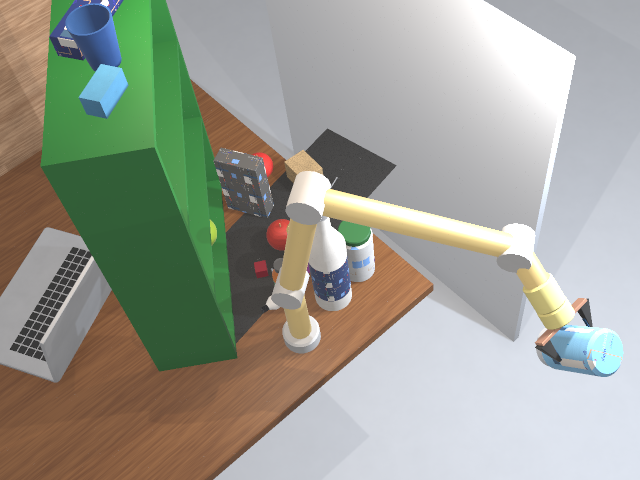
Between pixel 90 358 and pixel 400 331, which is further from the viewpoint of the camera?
pixel 400 331

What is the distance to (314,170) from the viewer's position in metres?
1.88

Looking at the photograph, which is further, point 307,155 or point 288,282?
point 307,155

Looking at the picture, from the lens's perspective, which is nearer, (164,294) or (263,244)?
(164,294)

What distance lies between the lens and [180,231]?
133.2 centimetres

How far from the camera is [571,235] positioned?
259.3cm

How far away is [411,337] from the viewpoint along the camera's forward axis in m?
2.45

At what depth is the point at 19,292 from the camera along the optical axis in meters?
1.82

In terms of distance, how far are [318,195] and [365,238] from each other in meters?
0.39

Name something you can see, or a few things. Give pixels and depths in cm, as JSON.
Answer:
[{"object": "jar", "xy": [358, 250], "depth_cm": 166.9}, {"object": "cup", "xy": [99, 41], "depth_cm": 120.3}]

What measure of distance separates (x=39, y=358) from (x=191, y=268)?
508 millimetres

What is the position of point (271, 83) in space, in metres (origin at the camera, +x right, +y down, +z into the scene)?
(-0.174, -0.563, 3.075)

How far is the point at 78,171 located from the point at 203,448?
649 millimetres

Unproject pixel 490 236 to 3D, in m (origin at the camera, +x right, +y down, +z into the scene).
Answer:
(0.276, -0.006, 1.383)

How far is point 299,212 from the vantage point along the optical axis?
1286 millimetres

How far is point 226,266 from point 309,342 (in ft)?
0.88

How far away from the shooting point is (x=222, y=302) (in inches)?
69.34

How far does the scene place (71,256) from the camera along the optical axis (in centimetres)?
186.4
